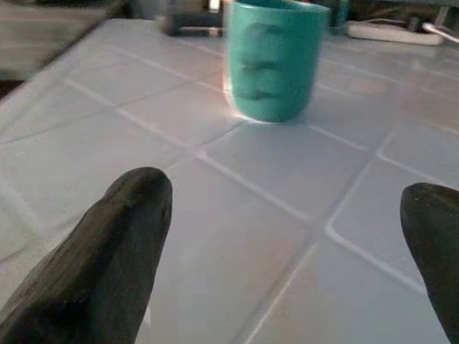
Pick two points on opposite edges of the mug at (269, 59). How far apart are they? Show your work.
Real size ≈ 7.2 cm
Endpoints: (226, 52), (316, 67)
Size in the image = √((316 − 226)² + (67 − 52)²) = 91 px
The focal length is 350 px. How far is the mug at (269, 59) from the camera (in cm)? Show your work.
Distance from the camera = focal length × real size ÷ size in the image = 350 × 7.2 ÷ 91 = 27.7 cm
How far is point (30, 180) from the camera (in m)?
0.21
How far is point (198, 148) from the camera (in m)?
0.26
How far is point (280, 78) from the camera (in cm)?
26.5
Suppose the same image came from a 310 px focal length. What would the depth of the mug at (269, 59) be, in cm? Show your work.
Distance from the camera = focal length × real size ÷ size in the image = 310 × 7.2 ÷ 91 = 24.5 cm
